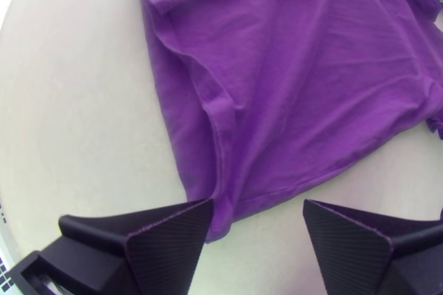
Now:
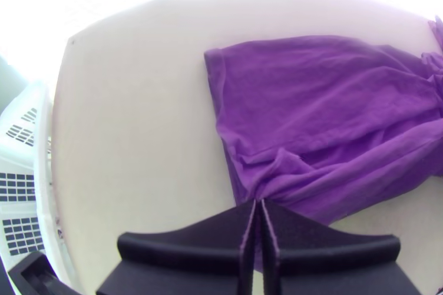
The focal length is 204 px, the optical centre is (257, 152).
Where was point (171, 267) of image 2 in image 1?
on the gripper
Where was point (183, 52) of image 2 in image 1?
out of view
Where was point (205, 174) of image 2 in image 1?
[114, 23]
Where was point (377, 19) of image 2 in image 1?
out of view
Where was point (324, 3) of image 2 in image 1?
out of view
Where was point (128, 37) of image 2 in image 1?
out of view
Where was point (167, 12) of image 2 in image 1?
out of view
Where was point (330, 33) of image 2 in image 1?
out of view
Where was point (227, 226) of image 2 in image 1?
on the gripper
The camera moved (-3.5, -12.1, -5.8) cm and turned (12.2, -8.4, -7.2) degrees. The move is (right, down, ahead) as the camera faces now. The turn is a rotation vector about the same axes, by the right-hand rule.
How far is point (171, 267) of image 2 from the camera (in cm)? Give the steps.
Match in image 1: it moves with the camera, so can't triangulate
Estimated depth ≈ 3.9 cm
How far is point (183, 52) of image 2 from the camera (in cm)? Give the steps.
Match in image 1: out of view, so can't triangulate
Estimated depth ≈ 23.4 cm
